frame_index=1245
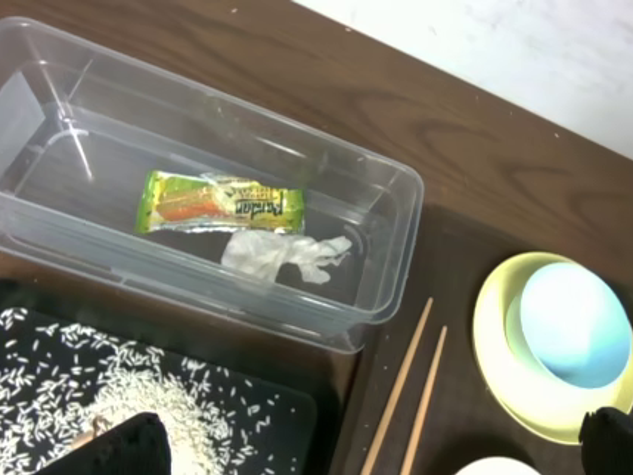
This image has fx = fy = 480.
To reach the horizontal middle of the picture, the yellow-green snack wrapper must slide right.
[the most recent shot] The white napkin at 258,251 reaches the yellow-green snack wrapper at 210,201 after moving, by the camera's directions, 5 centimeters left, 4 centimeters up and 2 centimeters forward.
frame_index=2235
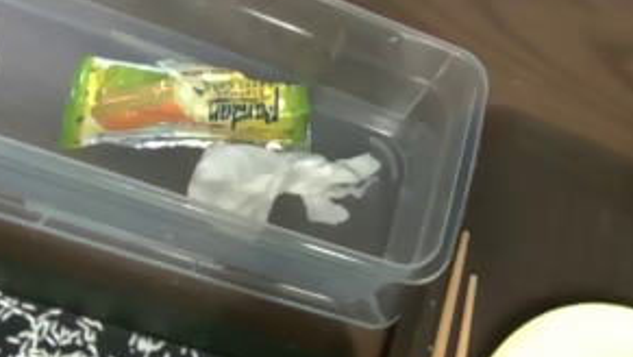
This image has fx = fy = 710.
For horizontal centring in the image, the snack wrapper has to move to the right.
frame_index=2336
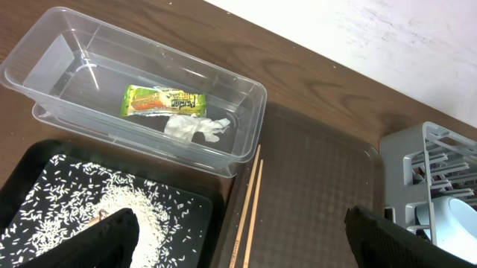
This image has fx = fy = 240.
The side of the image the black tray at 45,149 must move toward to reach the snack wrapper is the right.
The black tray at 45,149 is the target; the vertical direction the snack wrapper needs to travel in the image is down.
